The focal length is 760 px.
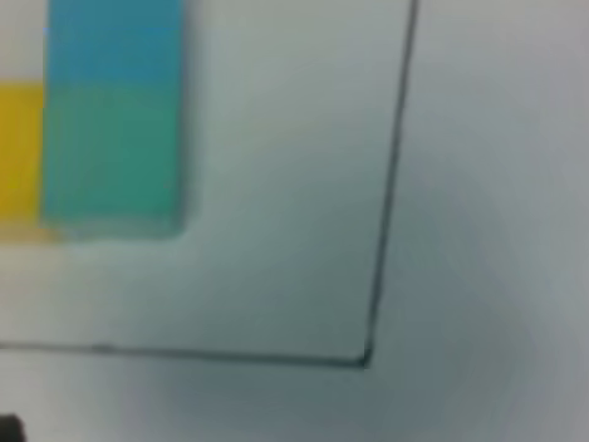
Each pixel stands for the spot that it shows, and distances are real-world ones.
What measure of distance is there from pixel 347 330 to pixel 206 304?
50 millimetres

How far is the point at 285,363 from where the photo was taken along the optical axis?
0.264m

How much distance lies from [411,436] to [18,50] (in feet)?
0.638

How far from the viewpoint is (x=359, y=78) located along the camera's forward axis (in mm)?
282

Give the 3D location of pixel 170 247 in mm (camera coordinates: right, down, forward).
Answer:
(-43, 9, 265)

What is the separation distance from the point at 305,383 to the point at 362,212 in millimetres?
64

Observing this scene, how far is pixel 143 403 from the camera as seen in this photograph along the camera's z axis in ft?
0.847

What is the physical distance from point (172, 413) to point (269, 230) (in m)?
0.071

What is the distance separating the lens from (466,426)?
0.269 meters

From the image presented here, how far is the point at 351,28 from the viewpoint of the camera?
11.17 inches

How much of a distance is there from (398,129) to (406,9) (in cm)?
4.5

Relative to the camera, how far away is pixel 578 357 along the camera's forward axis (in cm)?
27.6

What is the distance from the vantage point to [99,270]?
262 millimetres

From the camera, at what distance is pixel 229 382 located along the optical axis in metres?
0.262

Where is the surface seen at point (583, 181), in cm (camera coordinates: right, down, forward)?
(10.6, -1.4, 28.6)

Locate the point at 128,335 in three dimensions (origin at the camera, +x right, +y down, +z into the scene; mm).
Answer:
(-57, 40, 261)

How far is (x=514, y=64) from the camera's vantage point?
289mm

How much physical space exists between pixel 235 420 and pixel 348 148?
104 mm
